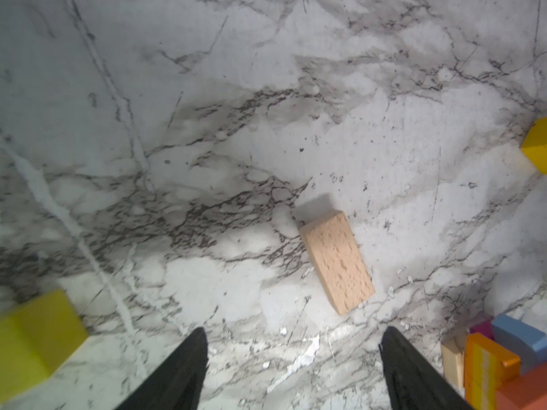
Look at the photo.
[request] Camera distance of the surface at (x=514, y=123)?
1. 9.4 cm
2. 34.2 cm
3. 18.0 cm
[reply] 3
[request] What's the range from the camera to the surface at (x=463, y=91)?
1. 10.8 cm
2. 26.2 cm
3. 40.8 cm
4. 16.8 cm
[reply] 4
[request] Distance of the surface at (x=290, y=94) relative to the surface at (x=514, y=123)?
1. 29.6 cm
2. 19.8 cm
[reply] 2
